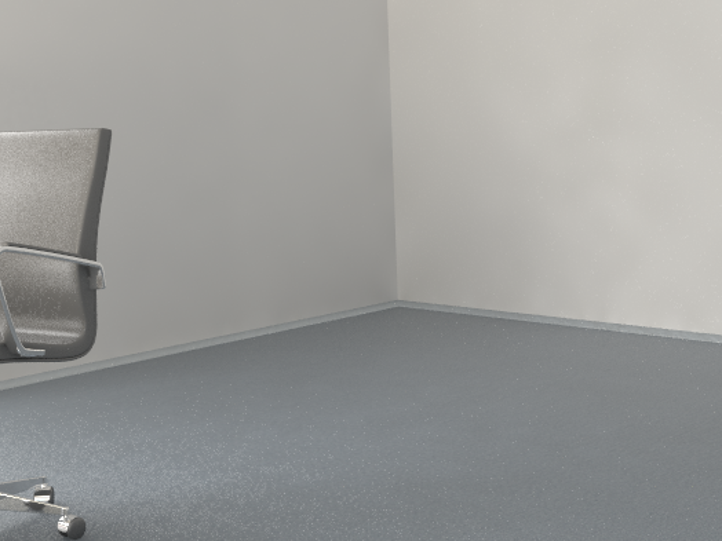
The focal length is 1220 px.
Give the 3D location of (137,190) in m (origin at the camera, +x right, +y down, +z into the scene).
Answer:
(-0.99, -0.35, 5.34)

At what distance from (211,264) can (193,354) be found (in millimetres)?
450

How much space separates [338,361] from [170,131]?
4.20 ft

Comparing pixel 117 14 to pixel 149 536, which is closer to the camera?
pixel 149 536

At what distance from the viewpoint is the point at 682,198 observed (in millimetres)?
5484

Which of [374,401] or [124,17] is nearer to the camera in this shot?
[374,401]

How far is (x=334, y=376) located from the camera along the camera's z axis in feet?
16.3

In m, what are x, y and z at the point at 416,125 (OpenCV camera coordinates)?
(0.29, -0.76, 6.44)

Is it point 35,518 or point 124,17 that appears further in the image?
point 124,17

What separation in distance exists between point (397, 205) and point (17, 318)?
353cm

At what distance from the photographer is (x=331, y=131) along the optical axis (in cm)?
622

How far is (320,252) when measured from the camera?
6.22 meters

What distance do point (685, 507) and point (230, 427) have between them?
1577 mm

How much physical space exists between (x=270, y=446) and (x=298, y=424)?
28cm

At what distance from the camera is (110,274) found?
526 centimetres

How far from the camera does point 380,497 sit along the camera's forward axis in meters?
3.42

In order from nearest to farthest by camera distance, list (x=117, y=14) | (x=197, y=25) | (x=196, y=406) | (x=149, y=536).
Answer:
(x=149, y=536)
(x=196, y=406)
(x=117, y=14)
(x=197, y=25)

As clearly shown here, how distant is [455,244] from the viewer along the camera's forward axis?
20.9 feet

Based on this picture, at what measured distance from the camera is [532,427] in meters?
4.12

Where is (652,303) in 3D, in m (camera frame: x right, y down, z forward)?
(1.31, 0.14, 5.65)

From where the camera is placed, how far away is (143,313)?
5.41 meters

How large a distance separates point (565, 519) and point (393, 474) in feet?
1.96

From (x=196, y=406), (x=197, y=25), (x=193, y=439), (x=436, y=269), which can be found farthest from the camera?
(x=436, y=269)
